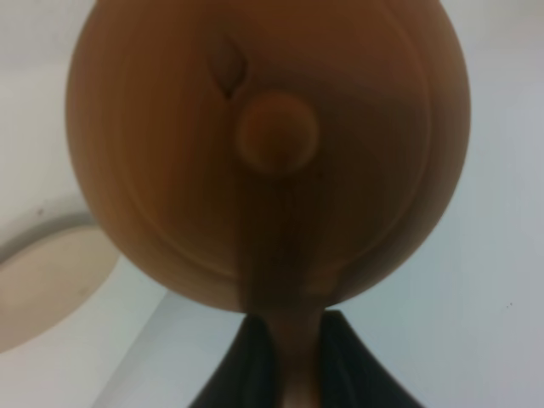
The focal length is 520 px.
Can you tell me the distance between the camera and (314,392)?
0.345ft

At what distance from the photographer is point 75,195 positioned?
0.28 metres

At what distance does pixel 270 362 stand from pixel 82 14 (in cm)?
16.3

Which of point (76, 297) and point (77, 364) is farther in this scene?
point (77, 364)

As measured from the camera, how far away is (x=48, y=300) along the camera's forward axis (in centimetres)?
34.0

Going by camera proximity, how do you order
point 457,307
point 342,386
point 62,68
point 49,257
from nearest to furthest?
point 342,386 → point 62,68 → point 49,257 → point 457,307

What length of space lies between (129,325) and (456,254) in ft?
0.98

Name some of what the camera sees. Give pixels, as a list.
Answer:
- brown teapot (272, 144)

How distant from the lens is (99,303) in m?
0.41

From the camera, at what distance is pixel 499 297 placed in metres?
0.39

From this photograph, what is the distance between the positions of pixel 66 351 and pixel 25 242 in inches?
7.35

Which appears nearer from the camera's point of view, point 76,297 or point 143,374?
point 76,297

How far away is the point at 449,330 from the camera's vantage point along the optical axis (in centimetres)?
43.6

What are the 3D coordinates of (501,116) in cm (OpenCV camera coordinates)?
(14.5, -5.6, 33.4)

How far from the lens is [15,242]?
0.28m

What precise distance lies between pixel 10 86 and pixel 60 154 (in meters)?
0.05

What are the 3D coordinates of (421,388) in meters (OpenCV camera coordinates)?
(0.136, 0.170, 0.483)

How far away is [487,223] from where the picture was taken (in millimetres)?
372
